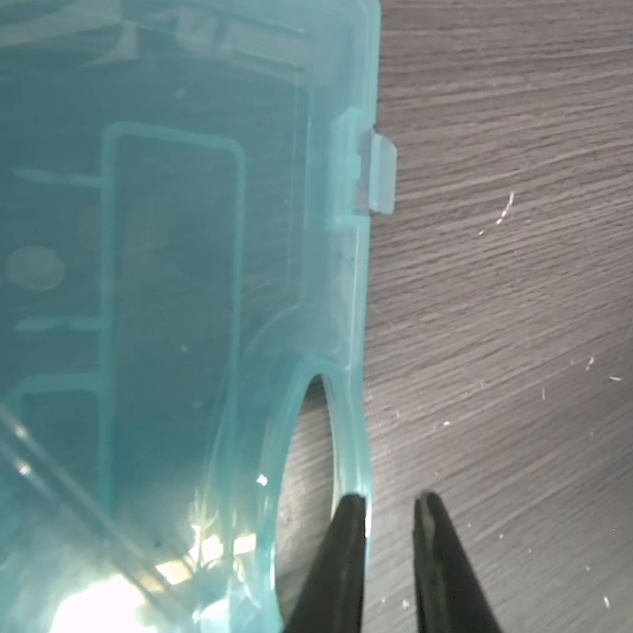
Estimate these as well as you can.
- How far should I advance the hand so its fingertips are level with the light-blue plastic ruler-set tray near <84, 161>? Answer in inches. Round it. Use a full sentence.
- Ignoring sideways offset, the light-blue plastic ruler-set tray near <84, 161> is ahead of the fingertips along the gripper's pointing direction by 1 in.
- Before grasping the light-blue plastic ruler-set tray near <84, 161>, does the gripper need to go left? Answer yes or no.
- Yes.
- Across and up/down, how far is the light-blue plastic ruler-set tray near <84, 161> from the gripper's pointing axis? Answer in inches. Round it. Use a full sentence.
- In the gripper frame, pointing the fingers straight at the light-blue plastic ruler-set tray near <84, 161> calls for a shift of 3 in left and 3 in up.
